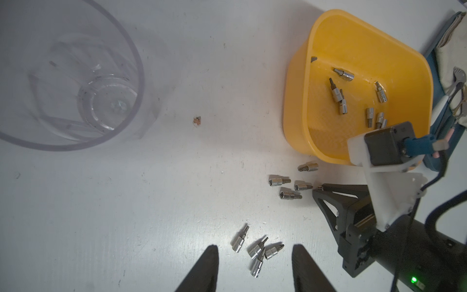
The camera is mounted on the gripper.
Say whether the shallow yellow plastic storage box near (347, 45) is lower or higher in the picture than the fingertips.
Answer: Higher.
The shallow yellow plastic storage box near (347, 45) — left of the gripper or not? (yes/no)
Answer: No.
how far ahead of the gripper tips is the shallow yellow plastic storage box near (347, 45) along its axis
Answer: 20.4 cm.
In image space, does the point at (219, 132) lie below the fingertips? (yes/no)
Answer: No.
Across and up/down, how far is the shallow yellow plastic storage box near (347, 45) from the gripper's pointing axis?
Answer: 15.0 cm to the right, 10.9 cm up.
